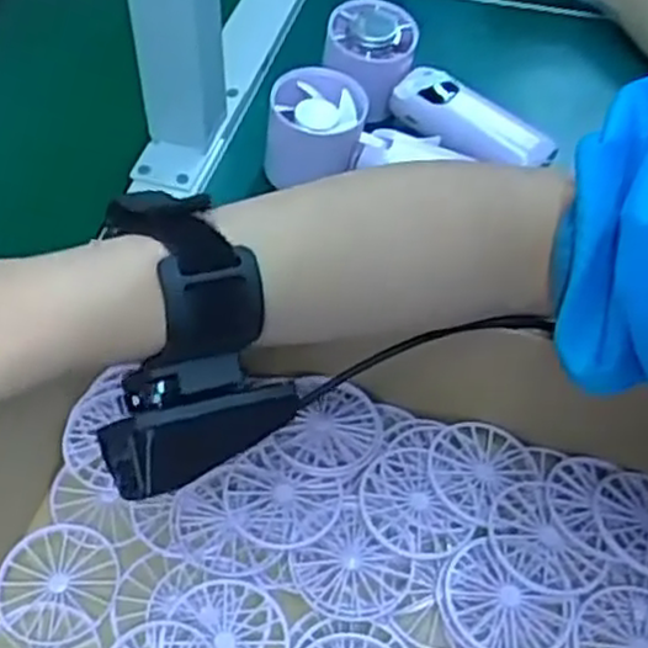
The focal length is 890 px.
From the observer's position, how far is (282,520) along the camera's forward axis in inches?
14.99

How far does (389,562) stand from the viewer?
0.372 meters

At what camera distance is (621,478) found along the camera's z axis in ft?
1.307

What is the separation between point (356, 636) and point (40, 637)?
12.7 centimetres

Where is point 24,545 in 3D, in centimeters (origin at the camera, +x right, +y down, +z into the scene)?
(-12.9, 9.5, 37.8)

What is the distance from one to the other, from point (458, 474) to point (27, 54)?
1.738 ft

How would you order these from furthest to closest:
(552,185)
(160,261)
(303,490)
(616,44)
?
(616,44) > (303,490) > (552,185) > (160,261)

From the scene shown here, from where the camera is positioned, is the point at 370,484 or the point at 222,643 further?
the point at 370,484

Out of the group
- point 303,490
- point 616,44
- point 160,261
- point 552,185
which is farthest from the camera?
point 616,44

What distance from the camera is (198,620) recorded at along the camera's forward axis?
35.8 centimetres

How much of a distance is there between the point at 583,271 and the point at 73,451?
0.228 metres

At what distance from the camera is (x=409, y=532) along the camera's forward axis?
379mm

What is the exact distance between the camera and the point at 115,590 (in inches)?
14.48

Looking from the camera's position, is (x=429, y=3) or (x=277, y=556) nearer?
(x=277, y=556)

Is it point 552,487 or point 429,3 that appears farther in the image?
point 429,3

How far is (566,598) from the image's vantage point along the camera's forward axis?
364 millimetres

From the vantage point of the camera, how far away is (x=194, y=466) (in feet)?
0.991

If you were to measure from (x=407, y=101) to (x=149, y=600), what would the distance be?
1.027ft

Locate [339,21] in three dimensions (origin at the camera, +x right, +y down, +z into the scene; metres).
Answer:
(0.009, -0.180, 0.528)

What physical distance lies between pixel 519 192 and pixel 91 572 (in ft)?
0.764

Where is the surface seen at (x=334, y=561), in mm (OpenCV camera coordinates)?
(4, 98, 373)

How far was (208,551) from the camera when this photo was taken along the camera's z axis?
376 millimetres

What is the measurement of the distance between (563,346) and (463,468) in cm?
9.3
